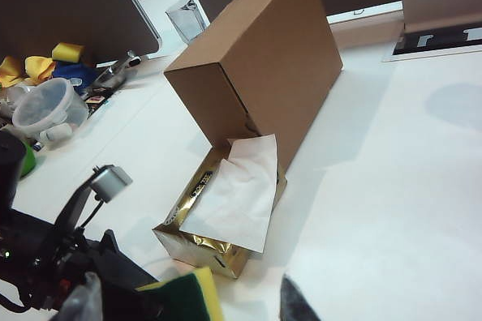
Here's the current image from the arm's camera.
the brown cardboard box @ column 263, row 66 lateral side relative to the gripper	right
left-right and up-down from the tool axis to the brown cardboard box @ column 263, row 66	right by 4.3 centimetres, down by 6.8 centimetres
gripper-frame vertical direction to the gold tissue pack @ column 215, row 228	down
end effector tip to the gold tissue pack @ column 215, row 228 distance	28.0 centimetres
